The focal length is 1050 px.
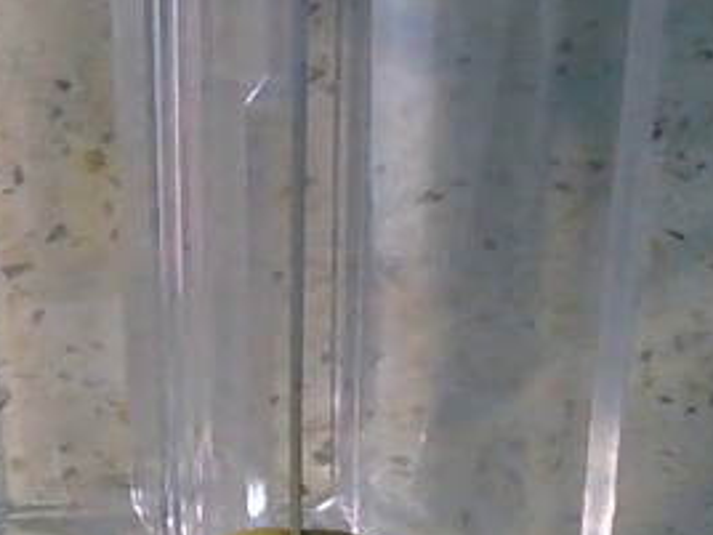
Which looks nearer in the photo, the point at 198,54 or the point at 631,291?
the point at 198,54

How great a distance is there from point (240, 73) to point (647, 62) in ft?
0.20

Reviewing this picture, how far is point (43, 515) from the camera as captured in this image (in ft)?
0.56

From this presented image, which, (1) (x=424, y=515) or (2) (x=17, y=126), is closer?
(2) (x=17, y=126)

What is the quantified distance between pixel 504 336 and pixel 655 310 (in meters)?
0.02

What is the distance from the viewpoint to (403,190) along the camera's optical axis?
156 mm

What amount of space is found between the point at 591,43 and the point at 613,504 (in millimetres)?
76

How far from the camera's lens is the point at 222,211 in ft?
0.48

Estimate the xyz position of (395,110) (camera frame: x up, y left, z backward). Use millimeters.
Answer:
(23, -5, -152)

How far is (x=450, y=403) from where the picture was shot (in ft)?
0.55

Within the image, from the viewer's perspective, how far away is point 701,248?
16.4 cm

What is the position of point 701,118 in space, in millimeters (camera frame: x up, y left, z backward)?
(22, -51, -157)

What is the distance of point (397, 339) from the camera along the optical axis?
16.4 cm

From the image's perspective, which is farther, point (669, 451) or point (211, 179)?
point (669, 451)

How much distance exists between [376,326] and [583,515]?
4.9cm

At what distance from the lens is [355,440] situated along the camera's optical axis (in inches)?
6.64

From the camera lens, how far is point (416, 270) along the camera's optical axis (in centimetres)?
16.0
